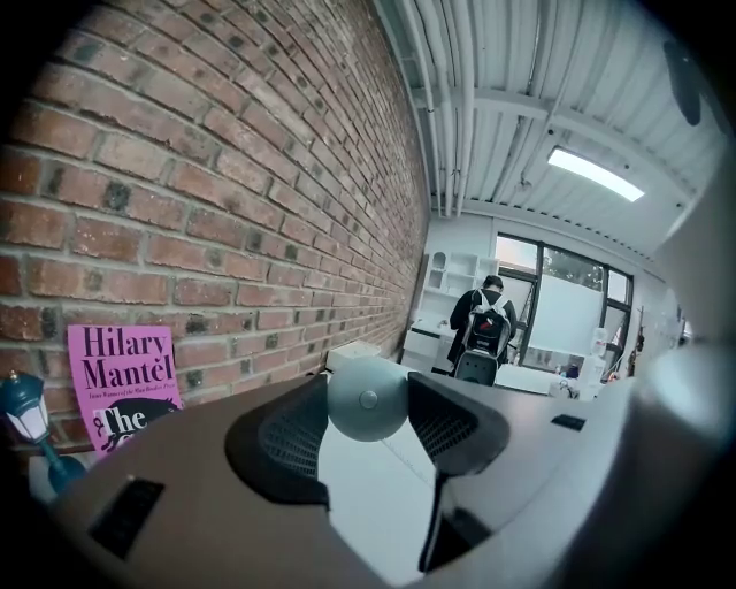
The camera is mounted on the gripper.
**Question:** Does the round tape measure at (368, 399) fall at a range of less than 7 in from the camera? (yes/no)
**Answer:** Yes.

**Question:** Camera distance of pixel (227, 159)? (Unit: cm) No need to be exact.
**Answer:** Around 21 cm.

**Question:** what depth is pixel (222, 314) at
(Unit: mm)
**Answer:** Around 280 mm.

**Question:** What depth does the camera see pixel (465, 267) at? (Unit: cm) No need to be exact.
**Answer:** Around 235 cm.

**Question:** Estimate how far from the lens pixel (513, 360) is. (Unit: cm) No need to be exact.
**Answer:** Around 229 cm.

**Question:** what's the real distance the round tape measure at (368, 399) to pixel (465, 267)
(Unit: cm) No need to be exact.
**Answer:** Around 273 cm.

